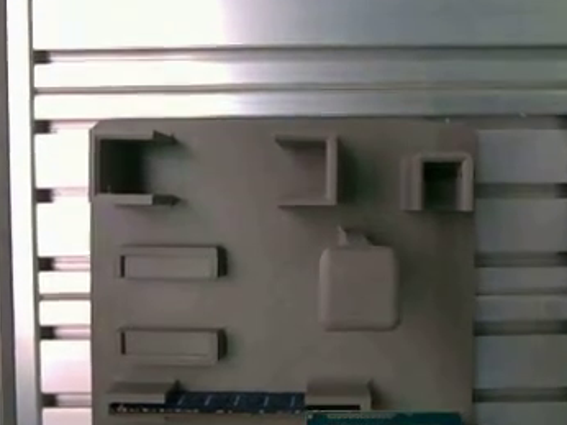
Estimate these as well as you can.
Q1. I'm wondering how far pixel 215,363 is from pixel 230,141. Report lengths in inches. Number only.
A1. 4.9

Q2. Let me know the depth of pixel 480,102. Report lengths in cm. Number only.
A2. 36.6

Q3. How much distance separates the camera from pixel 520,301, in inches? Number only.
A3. 14.5

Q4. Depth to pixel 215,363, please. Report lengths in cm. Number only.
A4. 36.4

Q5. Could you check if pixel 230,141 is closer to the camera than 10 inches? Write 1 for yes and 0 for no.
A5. 0

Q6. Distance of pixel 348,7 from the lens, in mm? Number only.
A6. 372

